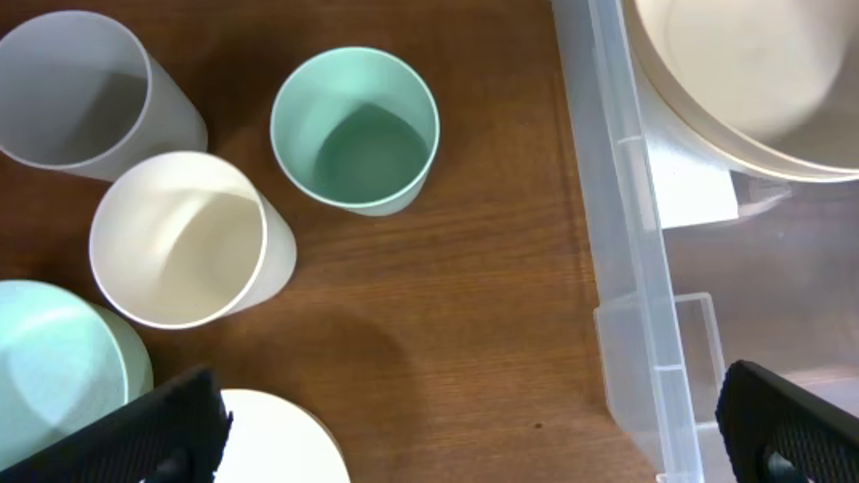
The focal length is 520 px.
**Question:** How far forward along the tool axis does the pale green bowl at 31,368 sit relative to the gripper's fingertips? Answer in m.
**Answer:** Close to 0.147m.

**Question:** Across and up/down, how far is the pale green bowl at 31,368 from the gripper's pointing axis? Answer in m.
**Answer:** Move the gripper 0.249m left and 0.134m down.

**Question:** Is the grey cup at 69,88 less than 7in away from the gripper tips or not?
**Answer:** no

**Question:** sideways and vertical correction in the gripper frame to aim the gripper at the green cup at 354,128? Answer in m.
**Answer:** You'd move 0.074m left and 0.021m down.

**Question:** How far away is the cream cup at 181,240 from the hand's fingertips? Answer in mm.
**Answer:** The cream cup at 181,240 is 248mm away.

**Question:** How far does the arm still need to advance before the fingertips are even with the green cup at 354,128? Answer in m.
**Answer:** Around 0.230m forward.

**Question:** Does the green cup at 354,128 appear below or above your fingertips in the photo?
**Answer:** The green cup at 354,128 appears above the fingertips in the photo.

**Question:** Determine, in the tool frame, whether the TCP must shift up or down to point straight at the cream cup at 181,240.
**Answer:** Move down.

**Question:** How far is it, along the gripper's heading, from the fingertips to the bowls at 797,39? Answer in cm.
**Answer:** Roughly 28.4cm ahead of the tips.

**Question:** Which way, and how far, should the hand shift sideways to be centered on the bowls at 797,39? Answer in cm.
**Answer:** Roughly 21.0cm right.

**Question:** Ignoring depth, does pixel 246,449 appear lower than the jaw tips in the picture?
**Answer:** Yes.

